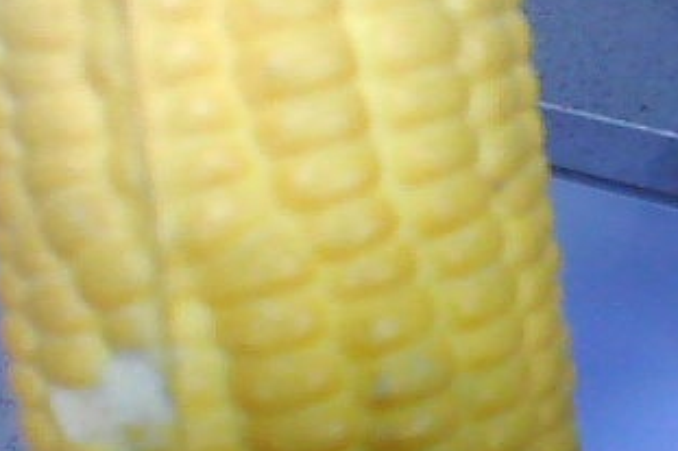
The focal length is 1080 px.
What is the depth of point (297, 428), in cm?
8.0
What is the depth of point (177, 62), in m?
0.075
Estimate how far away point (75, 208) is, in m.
0.079
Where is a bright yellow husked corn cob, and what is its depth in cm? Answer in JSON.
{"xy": [256, 96], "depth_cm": 7.5}
